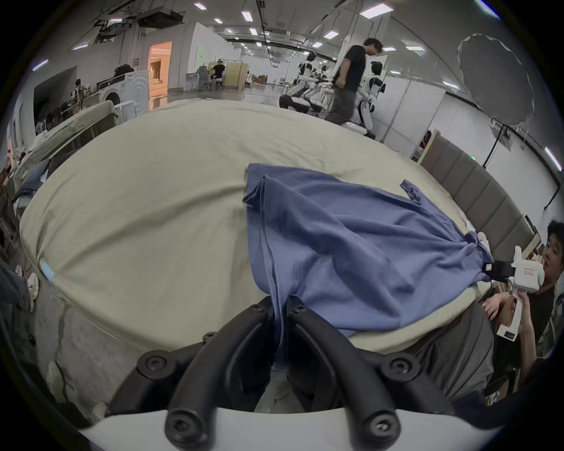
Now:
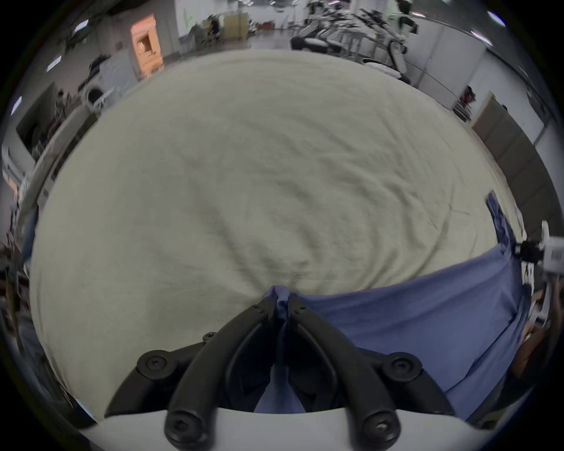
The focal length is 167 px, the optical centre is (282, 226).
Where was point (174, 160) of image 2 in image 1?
[230, 140]
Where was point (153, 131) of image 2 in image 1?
[211, 128]
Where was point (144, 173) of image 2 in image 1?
[212, 140]
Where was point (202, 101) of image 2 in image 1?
[238, 123]
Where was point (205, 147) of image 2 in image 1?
[246, 140]
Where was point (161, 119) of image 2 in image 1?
[213, 124]
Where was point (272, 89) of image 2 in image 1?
[274, 126]
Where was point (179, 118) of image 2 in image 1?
[227, 127]
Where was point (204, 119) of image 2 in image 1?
[242, 131]
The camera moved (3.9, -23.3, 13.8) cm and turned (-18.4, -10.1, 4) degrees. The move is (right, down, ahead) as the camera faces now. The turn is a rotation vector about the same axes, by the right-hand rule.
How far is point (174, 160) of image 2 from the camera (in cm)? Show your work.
Same point in image 1: (230, 140)
Lens distortion: too large to triangulate
Estimated depth ≈ 16.0 cm
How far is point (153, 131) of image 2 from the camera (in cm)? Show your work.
Same point in image 1: (211, 128)
Lens distortion: too large to triangulate
Estimated depth ≈ 17.9 cm
